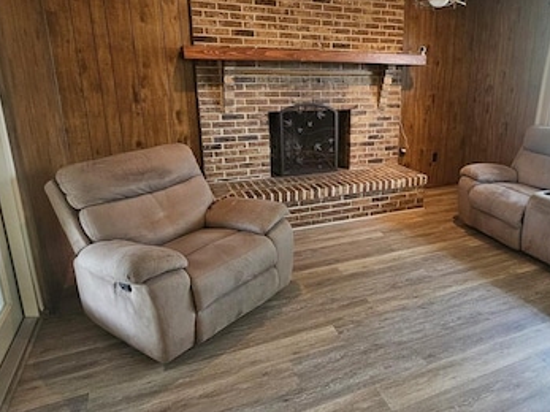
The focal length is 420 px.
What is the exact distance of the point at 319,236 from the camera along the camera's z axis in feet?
12.4

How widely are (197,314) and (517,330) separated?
180cm

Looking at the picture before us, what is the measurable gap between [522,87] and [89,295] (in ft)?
13.9

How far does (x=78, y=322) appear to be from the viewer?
2864mm

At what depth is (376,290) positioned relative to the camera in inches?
111

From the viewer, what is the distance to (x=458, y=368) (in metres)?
2.05

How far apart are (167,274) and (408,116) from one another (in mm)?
3467

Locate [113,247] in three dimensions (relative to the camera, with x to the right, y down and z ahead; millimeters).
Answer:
(-781, 205, 2415)

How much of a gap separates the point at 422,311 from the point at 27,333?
2.25m

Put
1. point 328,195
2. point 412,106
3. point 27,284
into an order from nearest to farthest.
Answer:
point 27,284 < point 328,195 < point 412,106

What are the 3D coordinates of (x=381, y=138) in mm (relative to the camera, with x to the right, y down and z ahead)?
(1211, -755, 4521)

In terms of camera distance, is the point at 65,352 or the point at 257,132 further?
the point at 257,132

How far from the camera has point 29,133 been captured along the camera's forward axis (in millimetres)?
2921

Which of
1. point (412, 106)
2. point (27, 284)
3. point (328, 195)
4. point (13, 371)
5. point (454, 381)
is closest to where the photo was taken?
point (454, 381)

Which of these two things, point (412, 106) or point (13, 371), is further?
point (412, 106)

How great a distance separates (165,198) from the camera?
2.95 m

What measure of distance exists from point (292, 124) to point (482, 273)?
2.32m

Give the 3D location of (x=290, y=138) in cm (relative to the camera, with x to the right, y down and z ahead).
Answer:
(21, -69, 429)

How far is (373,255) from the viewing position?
3.32 meters

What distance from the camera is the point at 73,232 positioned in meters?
2.63

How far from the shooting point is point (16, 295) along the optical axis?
284 centimetres

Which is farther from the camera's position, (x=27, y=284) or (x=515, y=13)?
(x=515, y=13)

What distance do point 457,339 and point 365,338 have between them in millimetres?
519
